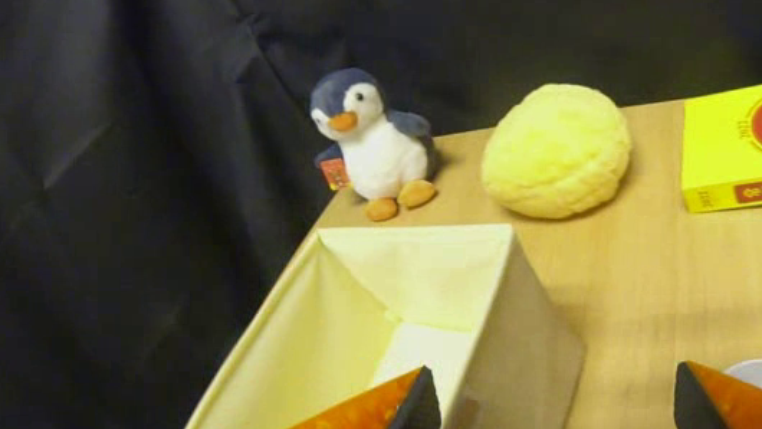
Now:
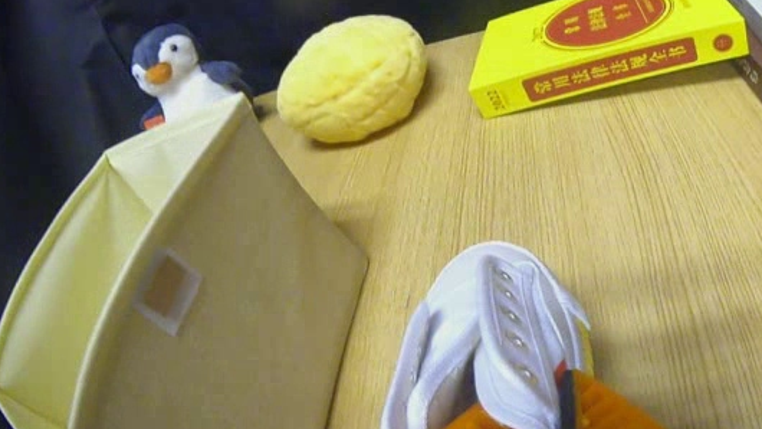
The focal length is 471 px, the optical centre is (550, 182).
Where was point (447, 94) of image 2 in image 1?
[650, 178]
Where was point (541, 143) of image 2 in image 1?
[747, 247]
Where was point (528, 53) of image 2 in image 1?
[738, 155]
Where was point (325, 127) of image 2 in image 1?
[534, 206]
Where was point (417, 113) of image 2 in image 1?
[621, 195]
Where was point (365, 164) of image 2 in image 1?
[570, 245]
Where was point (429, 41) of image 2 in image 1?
[613, 95]
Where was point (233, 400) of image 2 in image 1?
out of view
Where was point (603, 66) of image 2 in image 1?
out of view
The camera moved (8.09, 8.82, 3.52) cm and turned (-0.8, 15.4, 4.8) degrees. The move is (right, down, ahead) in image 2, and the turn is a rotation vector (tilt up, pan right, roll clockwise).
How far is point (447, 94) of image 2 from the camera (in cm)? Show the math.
Match in image 1: (650, 178)
Lens distortion: too large to triangulate
Estimated depth ≈ 52.8 cm
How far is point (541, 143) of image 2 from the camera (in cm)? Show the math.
Match in image 1: (747, 247)
Lens distortion: too large to triangulate
Estimated depth ≈ 41.2 cm
